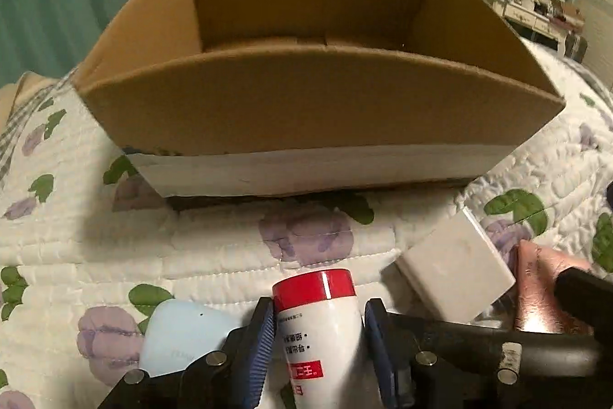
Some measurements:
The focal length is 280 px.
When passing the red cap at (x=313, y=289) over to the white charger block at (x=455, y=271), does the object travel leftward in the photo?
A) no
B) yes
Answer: A
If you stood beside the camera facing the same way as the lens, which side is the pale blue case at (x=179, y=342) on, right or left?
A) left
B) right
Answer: A
